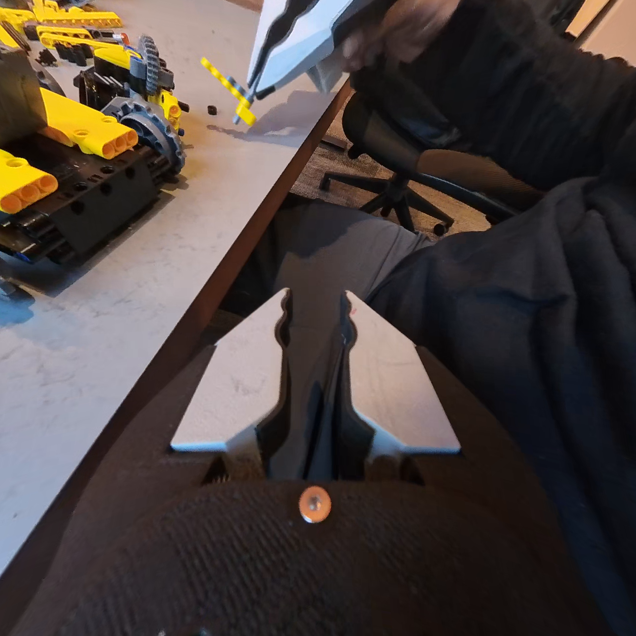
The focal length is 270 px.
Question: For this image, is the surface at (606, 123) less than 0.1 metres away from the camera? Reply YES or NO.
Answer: NO

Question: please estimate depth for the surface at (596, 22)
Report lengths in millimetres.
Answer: The camera is separated from the surface at (596, 22) by 3170 millimetres.

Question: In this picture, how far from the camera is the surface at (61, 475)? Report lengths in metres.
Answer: The distance between the lens and the surface at (61, 475) is 0.093 metres.

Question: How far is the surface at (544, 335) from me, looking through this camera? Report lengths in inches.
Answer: The estimated depth of the surface at (544, 335) from the camera is 5.2 inches.

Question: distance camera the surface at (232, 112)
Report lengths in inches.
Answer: The surface at (232, 112) has a depth from the camera of 9.4 inches.

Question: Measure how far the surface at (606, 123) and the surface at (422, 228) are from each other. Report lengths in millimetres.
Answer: As the crow flies, the surface at (606, 123) to the surface at (422, 228) is 1145 millimetres.

